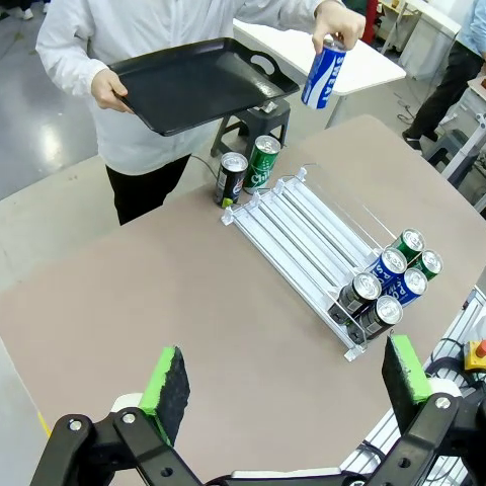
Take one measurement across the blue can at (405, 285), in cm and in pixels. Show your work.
True size ≈ 4.9 cm
Edges: (397, 277), (417, 297)
Size in pixels = sqrt((417 - 397)^2 + (297 - 277)^2) = 28 px
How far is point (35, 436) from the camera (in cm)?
111.0
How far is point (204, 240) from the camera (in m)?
0.705
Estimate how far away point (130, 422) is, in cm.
9.3
